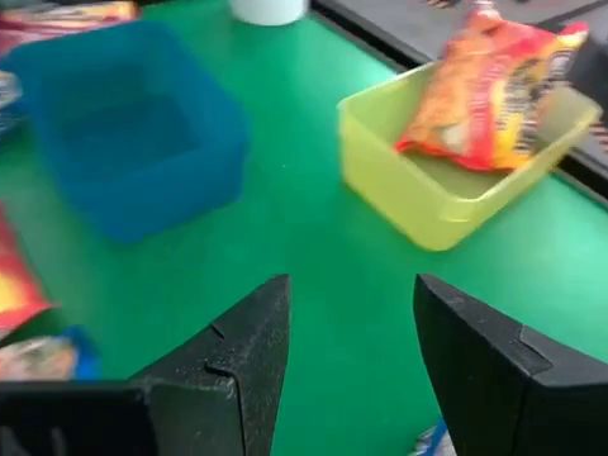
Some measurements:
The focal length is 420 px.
The estimated depth of the blue bin from the camera is 38 cm.
The true width of the blue bin is 13 cm.
Seen from the camera, the red Maruchan noodle packet near (473, 126) lies at a depth of 34 cm.
Taking depth into account, the red Maruchan noodle packet near (473, 126) and the blue bin near (138, 120) are 30 cm apart.
